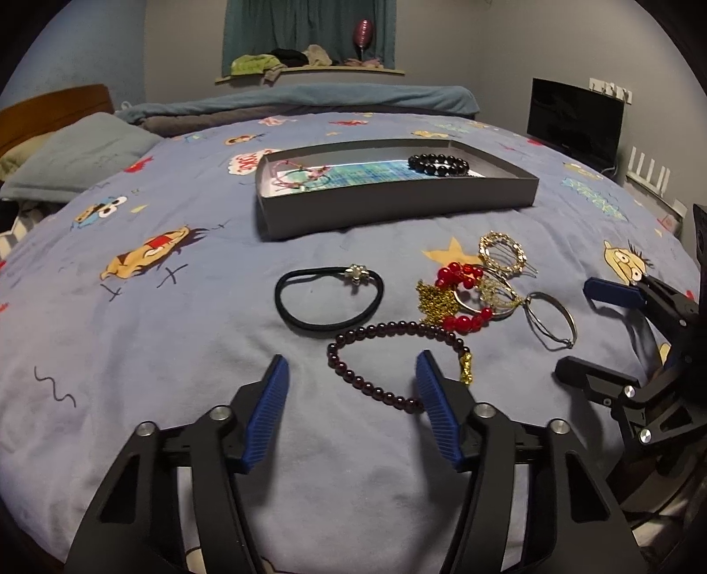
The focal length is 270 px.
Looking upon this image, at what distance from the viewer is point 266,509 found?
0.07 m

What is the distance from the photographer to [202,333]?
125 mm

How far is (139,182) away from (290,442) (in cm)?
53.3

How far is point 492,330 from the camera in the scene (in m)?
0.15

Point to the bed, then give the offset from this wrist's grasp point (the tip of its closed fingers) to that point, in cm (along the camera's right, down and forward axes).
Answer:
(133, 353), offset (-12.1, -0.1, -2.0)

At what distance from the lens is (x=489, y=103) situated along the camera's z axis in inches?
67.14

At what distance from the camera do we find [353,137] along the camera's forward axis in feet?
1.79

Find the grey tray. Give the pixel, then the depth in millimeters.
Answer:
(398, 208), 213 millimeters

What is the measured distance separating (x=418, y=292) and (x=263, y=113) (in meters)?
1.17

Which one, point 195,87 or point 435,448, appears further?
point 195,87

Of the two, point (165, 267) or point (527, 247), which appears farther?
point (527, 247)

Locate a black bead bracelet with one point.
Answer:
(438, 164)

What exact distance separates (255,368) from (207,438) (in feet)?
0.19

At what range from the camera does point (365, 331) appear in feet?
0.46

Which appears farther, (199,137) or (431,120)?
(431,120)

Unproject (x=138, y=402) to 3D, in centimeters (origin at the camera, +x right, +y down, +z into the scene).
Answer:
(-10.5, 5.4, 9.4)

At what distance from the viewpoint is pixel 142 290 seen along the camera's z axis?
0.465 feet

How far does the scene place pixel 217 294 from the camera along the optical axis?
5.71 inches

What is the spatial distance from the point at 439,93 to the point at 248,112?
0.92m

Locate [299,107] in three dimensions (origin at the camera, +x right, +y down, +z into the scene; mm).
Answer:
(-237, -814, 983)
